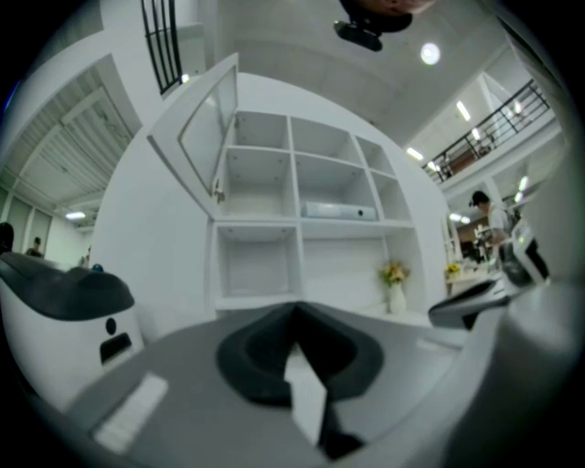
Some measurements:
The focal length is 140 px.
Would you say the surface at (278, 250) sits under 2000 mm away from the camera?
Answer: Yes.
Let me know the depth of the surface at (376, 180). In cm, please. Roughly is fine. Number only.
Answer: 73
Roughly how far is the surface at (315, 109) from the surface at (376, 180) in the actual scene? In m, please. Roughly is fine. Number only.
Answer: 1.11
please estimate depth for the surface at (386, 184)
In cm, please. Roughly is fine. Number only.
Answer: 76
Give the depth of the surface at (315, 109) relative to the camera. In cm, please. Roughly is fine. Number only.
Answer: 114
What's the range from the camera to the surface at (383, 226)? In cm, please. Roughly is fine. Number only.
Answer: 57
